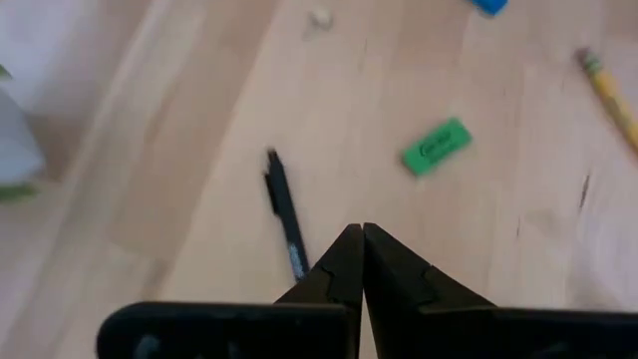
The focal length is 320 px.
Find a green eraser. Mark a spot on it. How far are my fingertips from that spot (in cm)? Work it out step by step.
Where the fingertips would meet: pixel (351, 239), depth: about 11.0 cm
Green eraser: pixel (437, 147), depth: about 21.8 cm
Ahead = object depth - fingertip depth = 21.8 - 11.0 = 10.8 cm
Right of the fingertips: about 6.8 cm
Down from the fingertips: about -4.3 cm
Distance = sqrt(ahead^2 + right^2 + down^2) = sqrt(10.8^2 + 6.8^2 + (-4.3)^2) = 13.5 cm
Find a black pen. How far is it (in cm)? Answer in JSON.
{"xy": [284, 213], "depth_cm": 20.5}
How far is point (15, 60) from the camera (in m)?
0.230
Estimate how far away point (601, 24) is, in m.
0.247
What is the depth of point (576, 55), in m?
0.241
